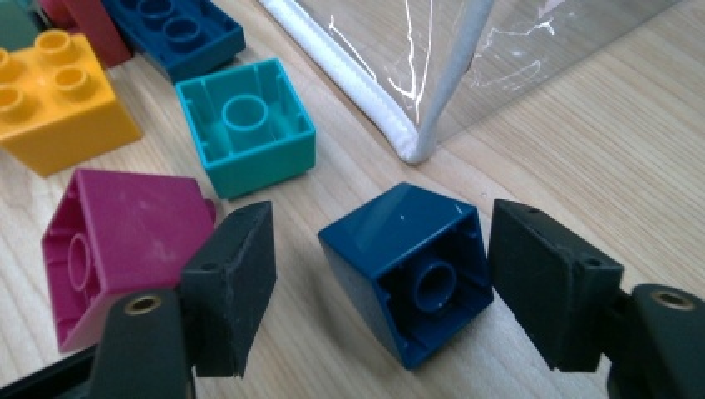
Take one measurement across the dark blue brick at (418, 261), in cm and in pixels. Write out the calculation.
Real span ≈ 4.1 cm
Edges: (375, 197), (462, 327)
Span in the image = √((462 - 375)² + (327 - 197)²) = 156 px
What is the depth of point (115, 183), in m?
0.085
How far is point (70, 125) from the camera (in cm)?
10.4
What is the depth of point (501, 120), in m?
0.141
